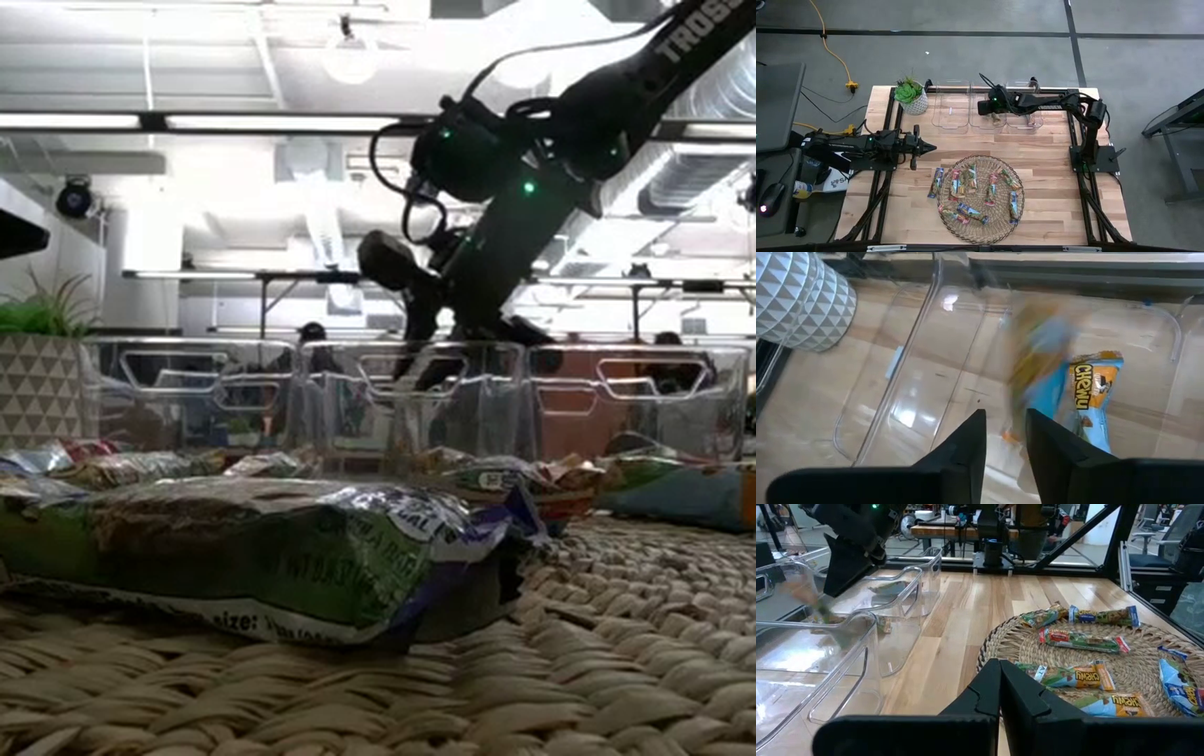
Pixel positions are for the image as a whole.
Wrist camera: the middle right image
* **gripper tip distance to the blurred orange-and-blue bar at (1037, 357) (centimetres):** 11.3
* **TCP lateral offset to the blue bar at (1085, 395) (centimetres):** right 6.3
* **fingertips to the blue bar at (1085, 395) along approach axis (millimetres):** 50
